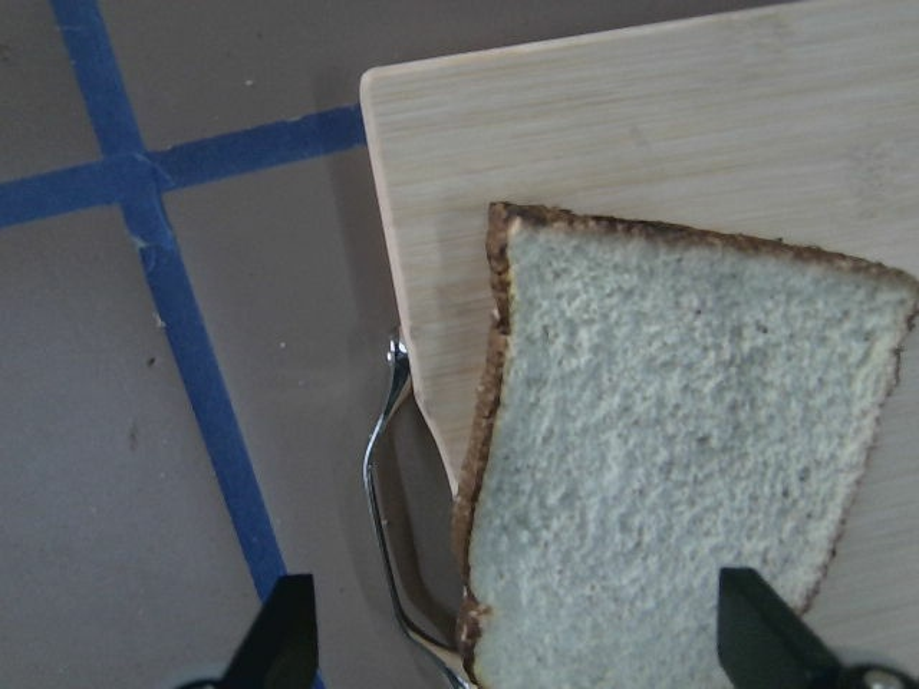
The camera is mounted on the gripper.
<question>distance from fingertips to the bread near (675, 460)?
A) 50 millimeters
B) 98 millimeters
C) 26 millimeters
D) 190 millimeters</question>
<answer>A) 50 millimeters</answer>
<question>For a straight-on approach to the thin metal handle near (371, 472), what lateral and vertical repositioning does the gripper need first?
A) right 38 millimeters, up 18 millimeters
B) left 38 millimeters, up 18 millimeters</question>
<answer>B) left 38 millimeters, up 18 millimeters</answer>
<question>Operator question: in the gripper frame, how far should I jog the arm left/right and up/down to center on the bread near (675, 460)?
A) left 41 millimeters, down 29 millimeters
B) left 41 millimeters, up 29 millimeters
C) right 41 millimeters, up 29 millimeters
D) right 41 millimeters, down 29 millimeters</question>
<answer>C) right 41 millimeters, up 29 millimeters</answer>
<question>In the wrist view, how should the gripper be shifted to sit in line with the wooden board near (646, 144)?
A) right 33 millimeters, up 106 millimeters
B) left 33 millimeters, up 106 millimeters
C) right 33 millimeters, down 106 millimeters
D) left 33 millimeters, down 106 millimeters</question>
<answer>A) right 33 millimeters, up 106 millimeters</answer>
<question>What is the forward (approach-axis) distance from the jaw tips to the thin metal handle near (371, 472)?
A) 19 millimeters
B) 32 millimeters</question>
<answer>B) 32 millimeters</answer>
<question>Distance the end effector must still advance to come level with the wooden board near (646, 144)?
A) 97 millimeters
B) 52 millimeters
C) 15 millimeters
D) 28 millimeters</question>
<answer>C) 15 millimeters</answer>
